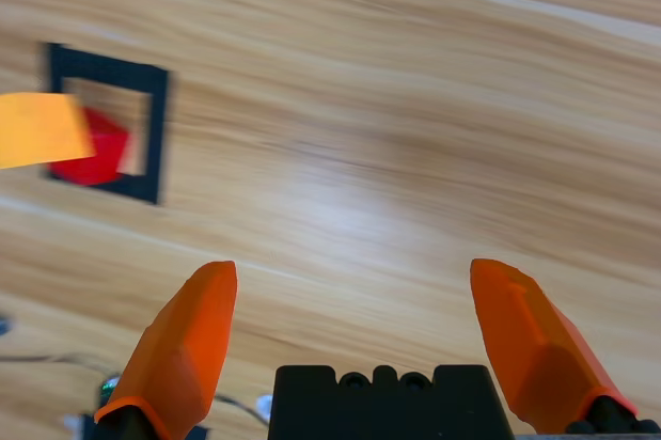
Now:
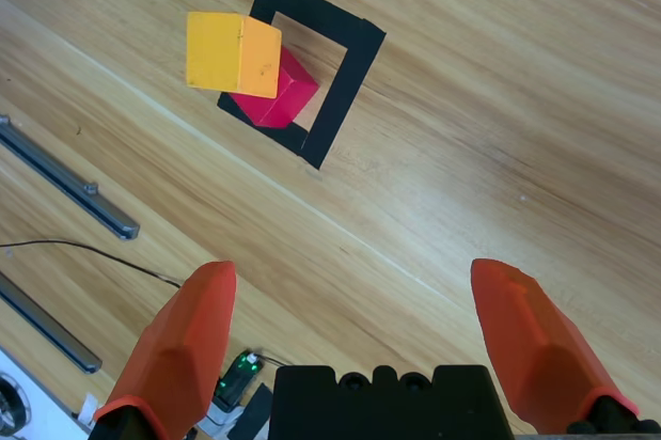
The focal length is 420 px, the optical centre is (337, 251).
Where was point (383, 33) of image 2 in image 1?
[165, 71]
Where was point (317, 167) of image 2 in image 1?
[156, 204]
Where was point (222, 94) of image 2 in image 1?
[42, 166]
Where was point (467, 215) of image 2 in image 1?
[296, 203]
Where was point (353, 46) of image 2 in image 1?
[146, 89]
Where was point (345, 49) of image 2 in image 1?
[145, 94]
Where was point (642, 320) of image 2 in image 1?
[457, 240]
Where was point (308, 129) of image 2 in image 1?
[133, 174]
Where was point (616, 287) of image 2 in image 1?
[429, 221]
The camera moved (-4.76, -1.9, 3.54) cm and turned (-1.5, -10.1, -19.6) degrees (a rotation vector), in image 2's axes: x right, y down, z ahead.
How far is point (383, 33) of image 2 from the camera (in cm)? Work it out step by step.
Same point in image 1: (165, 71)
Lens distortion: small
Without the rotation = (165, 71) rotated by (1.5, 10.1, 19.6) degrees = (312, 32)
Disparity in x = 312 - 383 = -71 px
Pixels from centre = 312 - 337 = -25 px
Depth = (focal length · move right - pixels from centre · move ahead) / disparity = (420 · (-4.76) - (-25) · 3.54) / (-71) = (-1999.2 - (-88.5)) / (-71) = -1910.7 / (-71) = 26.9 cm
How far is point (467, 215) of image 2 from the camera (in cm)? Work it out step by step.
Same point in image 1: (296, 203)
Lens distortion: small
Without the rotation = (296, 203) rotated by (1.5, 10.1, 19.6) degrees = (389, 193)
Disparity in x = 389 - 467 = -78 px
Pixels from centre = 389 - 337 = 52 px
Depth = (focal length · move right - pixels from centre · move ahead) / disparity = (420 · (-4.76) - 52 · 3.54) / (-78) = (-1999.2 - 184.08) / (-78) = -2183.28 / (-78) = 28.0 cm
